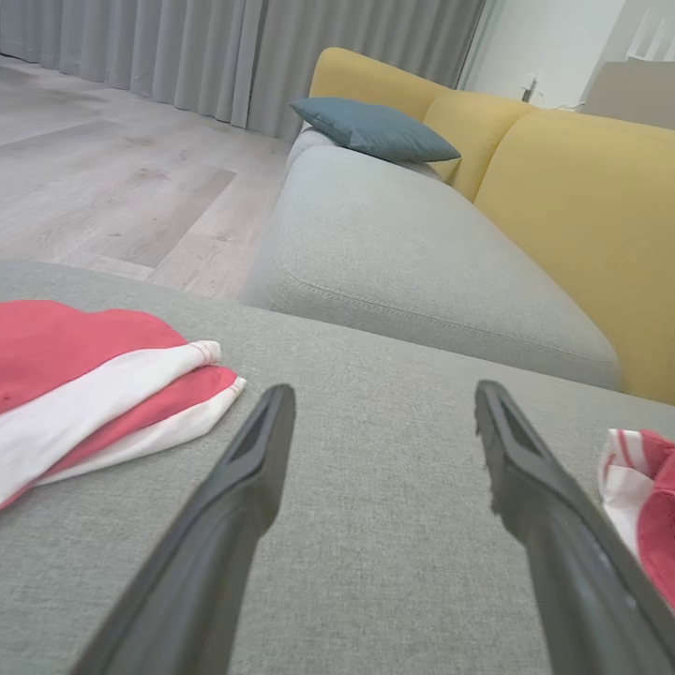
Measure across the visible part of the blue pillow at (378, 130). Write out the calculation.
True size ≈ 64.4 cm
Endpoints: (292, 103), (459, 156)
Apparent size = √((459 - 292)² + (156 - 103)²) = 175 px
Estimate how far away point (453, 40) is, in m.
3.151
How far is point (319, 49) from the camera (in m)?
3.104
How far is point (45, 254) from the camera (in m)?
1.038
